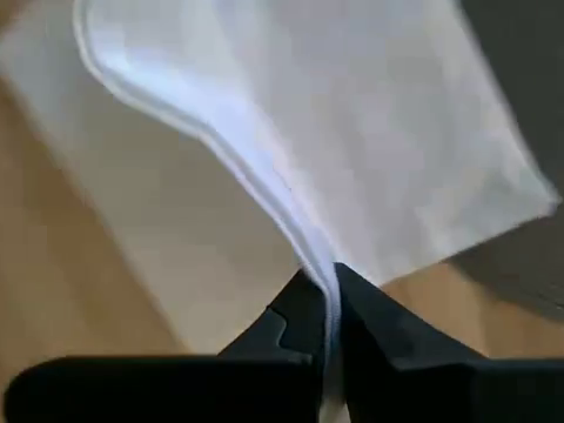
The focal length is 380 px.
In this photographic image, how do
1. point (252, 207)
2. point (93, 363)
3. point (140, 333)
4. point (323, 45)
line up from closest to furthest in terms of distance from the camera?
point (93, 363) → point (323, 45) → point (252, 207) → point (140, 333)

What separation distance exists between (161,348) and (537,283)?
0.775 ft

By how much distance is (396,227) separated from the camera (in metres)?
0.21

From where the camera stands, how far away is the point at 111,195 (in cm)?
23.3

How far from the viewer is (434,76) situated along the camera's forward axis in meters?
0.18

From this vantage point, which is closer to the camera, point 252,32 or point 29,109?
point 252,32

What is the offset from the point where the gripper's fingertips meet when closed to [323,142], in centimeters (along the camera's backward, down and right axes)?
(-9.3, -5.5, 0.9)

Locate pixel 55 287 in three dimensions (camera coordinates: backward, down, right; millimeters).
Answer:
(-264, 52, -155)

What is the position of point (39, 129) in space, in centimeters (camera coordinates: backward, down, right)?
(-23.0, -4.9, -14.5)

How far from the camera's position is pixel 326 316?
0.07m

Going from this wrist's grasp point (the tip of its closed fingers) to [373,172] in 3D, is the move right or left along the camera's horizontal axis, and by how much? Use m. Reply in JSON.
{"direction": "right", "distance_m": 0.035}

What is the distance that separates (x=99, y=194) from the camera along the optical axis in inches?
9.23

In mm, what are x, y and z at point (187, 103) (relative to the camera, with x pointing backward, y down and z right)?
(-205, -57, -50)

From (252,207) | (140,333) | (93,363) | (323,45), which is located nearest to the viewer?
(93,363)

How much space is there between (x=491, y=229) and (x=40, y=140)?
266 millimetres

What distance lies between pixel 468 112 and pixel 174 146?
0.15m

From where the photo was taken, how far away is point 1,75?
0.23 meters

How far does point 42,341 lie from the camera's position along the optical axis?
0.929ft

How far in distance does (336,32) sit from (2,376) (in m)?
0.35

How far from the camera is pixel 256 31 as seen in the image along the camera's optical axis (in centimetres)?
19.1

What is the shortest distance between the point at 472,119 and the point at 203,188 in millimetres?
147

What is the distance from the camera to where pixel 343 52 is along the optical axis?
0.613 feet

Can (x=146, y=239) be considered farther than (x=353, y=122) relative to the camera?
Yes

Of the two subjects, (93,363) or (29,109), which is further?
(29,109)

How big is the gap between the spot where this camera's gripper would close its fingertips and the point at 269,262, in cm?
11.7

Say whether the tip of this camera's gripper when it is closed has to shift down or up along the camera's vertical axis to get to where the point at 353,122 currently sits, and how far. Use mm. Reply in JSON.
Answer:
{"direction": "up", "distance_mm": 65}

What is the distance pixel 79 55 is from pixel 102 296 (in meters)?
0.15
